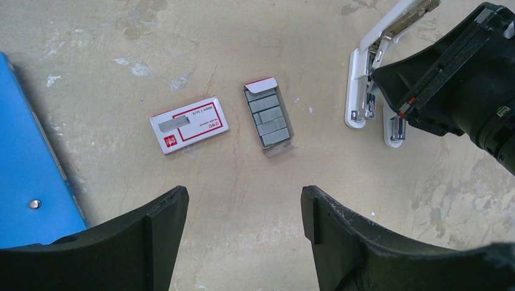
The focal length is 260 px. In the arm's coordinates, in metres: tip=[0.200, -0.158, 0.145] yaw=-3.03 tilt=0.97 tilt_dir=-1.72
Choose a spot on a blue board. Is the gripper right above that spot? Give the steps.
Blue board: at (33, 178)
Going straight down, the gripper lands at: (208, 183)
Offset right in the picture ~ -0.142 m
Offset up in the picture ~ 0.006 m
Picture right, in the arm's axes = (cos(yaw), sin(yaw)) = (cos(-3.03), sin(-3.03)) = (-0.994, -0.111)
Picture up, in the arm's axes = (-sin(yaw), cos(yaw)) = (0.111, -0.994)
Move = offset right * picture right + offset up * picture up = -0.142 * (-0.994, -0.111) + 0.006 * (0.111, -0.994) = (0.142, 0.010) m
Target = tip + move = (0.200, -0.158) + (0.142, 0.010) = (0.342, -0.148) m
Length of the move = sqrt(0.142**2 + 0.010**2) = 0.142 m
Lined up (within 0.02 m)? 0.142 >= 0.02, so no
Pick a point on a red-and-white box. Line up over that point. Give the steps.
Red-and-white box: at (184, 125)
Going straight down, the gripper lands at: (208, 183)
Offset right in the picture ~ -0.027 m
Offset up in the picture ~ 0.055 m
Picture right, in the arm's axes = (cos(yaw), sin(yaw)) = (cos(-3.03), sin(-3.03)) = (-0.994, -0.111)
Picture up, in the arm's axes = (-sin(yaw), cos(yaw)) = (0.111, -0.994)
Move = offset right * picture right + offset up * picture up = -0.027 * (-0.994, -0.111) + 0.055 * (0.111, -0.994) = (0.033, -0.052) m
Target = tip + move = (0.200, -0.158) + (0.033, -0.052) = (0.233, -0.210) m
Length of the move = sqrt(0.033**2 + (-0.052)**2) = 0.062 m
Lined up before the move (within 0.02 m)? 0.062 >= 0.02, so no
